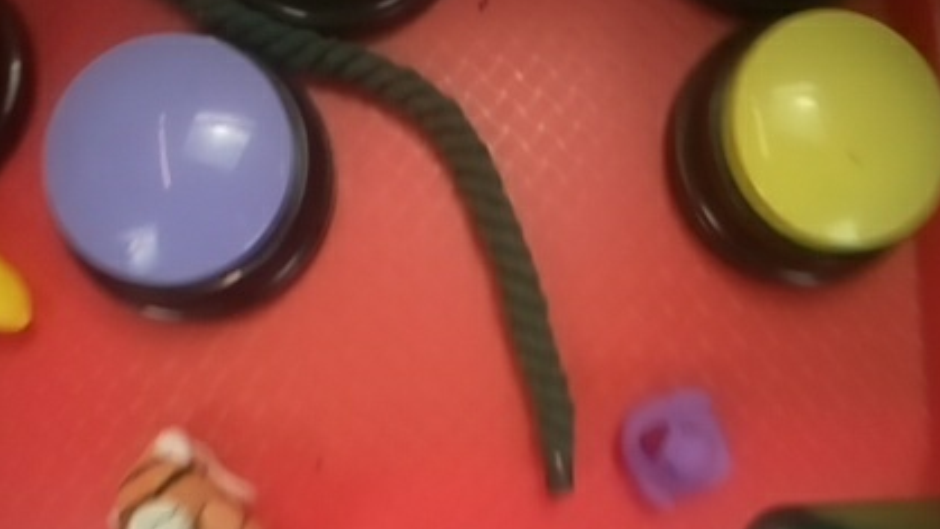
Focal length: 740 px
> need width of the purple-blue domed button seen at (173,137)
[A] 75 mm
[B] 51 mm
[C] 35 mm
A
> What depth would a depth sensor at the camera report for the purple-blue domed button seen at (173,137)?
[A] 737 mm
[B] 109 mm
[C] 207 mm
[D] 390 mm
C
